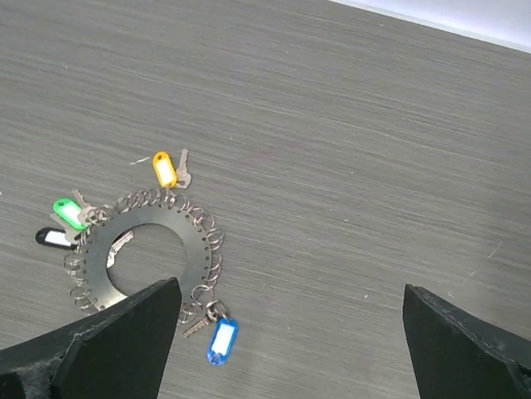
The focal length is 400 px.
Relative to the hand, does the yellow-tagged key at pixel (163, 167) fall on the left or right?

left

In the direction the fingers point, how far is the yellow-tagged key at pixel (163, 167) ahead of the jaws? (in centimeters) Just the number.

29.3

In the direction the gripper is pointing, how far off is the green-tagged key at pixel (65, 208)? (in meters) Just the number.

0.240

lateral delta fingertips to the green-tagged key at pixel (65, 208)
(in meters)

0.260 to the left

